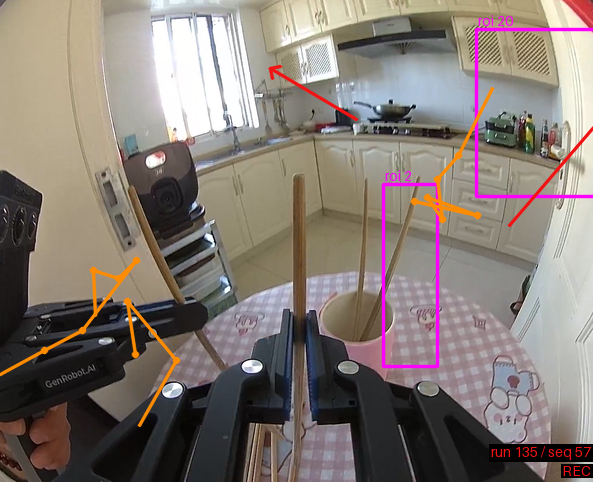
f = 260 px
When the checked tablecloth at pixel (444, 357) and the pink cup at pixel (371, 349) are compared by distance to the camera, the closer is the pink cup.
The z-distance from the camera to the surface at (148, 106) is 153.1 cm.
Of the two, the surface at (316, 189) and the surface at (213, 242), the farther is the surface at (316, 189).
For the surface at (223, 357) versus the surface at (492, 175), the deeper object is the surface at (492, 175).
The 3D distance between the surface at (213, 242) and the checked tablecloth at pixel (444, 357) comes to 91.6 cm.
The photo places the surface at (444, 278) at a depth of 139.1 cm.
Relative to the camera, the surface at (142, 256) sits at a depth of 39.4 cm.
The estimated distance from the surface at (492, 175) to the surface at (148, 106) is 245.3 cm.
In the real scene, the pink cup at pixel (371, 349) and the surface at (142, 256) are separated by 39.0 cm, point to point.
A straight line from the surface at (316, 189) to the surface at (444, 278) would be 137.4 cm long.
